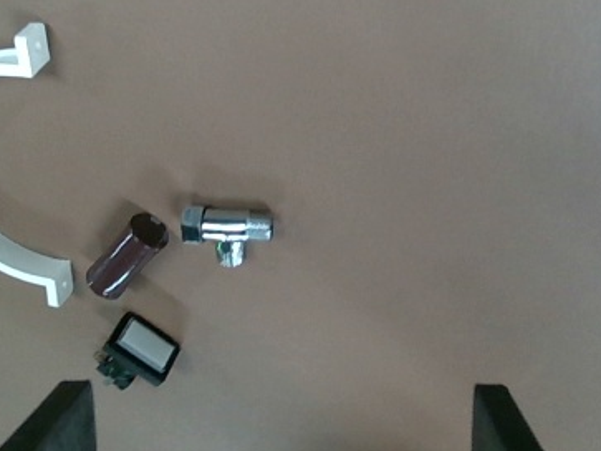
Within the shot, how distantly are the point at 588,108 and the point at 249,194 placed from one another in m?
0.215

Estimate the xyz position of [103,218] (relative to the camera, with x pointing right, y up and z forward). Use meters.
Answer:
(-0.136, 0.006, 0.450)

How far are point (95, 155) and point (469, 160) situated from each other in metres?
0.241

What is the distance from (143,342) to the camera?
48.3 centimetres

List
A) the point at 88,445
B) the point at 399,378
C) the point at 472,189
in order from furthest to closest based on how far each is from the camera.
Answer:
the point at 399,378
the point at 472,189
the point at 88,445

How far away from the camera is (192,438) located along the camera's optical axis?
55.8 cm

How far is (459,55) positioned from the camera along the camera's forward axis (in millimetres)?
355

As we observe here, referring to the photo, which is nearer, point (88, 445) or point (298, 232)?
point (88, 445)

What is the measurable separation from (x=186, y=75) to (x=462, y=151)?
0.571 ft

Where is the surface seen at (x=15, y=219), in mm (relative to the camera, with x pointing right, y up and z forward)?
(-202, 5, 462)

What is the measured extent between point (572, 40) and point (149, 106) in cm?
25.2

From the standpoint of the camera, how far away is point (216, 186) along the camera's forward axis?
42.4 centimetres

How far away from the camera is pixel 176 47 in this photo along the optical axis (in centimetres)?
37.6

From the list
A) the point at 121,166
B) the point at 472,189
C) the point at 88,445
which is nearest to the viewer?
the point at 88,445

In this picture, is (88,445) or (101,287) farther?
(101,287)

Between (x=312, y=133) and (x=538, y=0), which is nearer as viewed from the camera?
(x=538, y=0)

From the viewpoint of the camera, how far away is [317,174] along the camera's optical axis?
1.340ft

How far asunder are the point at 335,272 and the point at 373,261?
0.093ft

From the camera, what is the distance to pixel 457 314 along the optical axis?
451 millimetres

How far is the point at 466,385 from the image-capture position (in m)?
0.484

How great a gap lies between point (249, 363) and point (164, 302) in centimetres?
8.1

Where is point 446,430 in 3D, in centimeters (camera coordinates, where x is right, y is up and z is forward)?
(11.5, -16.0, 51.2)

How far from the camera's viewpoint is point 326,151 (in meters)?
0.399
